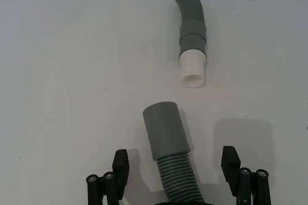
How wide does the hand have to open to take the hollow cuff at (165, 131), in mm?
27 millimetres
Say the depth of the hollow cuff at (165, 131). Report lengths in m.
Estimated at 0.163 metres.
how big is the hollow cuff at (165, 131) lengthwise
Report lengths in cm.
4.0 centimetres.
